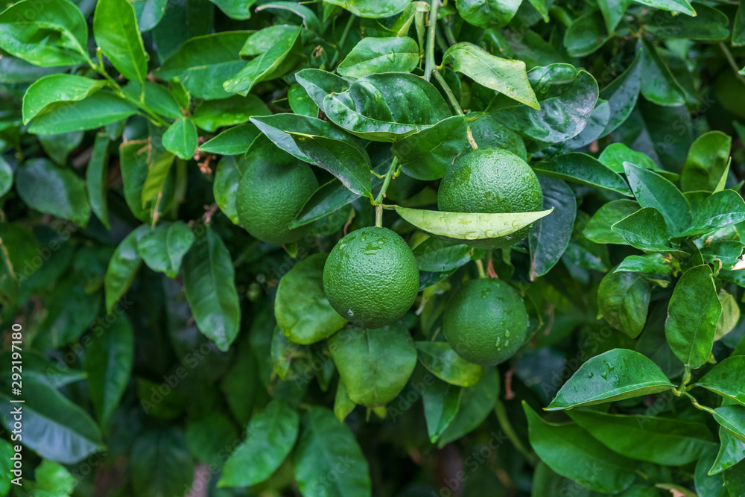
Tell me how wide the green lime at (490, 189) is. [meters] 0.062 meters
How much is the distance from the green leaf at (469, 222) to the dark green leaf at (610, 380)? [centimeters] 14.9 centimeters
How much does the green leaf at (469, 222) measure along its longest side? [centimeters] 8.8 centimeters
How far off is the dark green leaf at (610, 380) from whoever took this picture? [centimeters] 46.6 centimeters
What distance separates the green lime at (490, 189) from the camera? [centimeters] 42.8 centimeters
